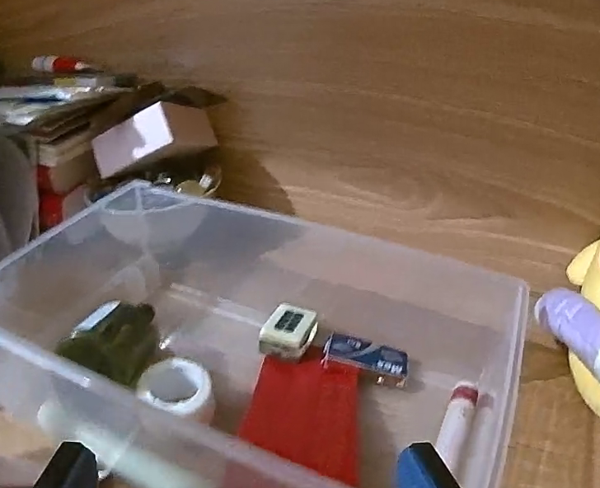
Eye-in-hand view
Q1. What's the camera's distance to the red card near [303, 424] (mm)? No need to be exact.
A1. Around 232 mm.

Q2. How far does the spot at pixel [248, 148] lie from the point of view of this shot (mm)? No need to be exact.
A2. Approximately 419 mm.

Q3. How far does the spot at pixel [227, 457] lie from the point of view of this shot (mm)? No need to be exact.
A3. 154 mm.

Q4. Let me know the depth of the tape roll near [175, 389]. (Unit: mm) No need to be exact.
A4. Roughly 248 mm from the viewpoint.

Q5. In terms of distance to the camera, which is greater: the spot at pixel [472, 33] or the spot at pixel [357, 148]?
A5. That would be the spot at pixel [357, 148].

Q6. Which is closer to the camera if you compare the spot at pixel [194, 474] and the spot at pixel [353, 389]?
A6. It looks like the spot at pixel [194, 474] is nearer.

